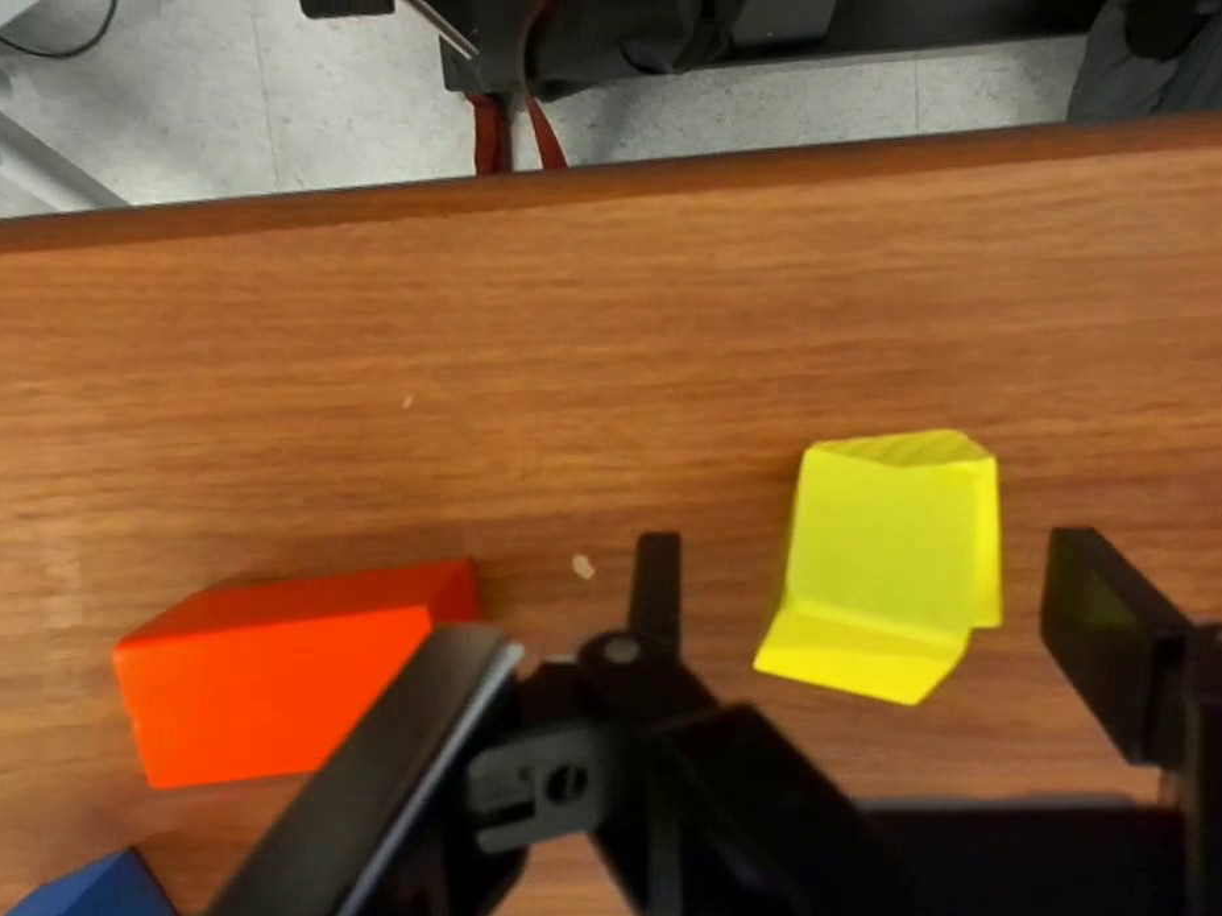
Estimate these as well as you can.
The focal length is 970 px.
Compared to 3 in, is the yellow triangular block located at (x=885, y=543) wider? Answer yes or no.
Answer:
No
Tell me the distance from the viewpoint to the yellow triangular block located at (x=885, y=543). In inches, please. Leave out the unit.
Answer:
6.6
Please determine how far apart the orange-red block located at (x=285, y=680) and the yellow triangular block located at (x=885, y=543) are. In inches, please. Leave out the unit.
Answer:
4.4
